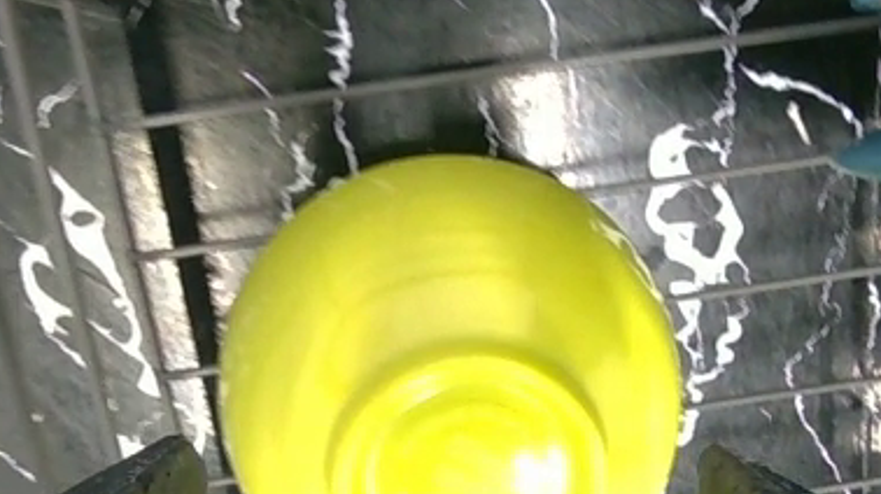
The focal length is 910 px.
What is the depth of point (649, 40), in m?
0.230
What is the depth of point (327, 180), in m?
0.234
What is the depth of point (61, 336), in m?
0.241
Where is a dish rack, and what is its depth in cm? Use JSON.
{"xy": [849, 362], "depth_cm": 26.2}
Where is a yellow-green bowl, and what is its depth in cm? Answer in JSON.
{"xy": [450, 385], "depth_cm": 16.6}
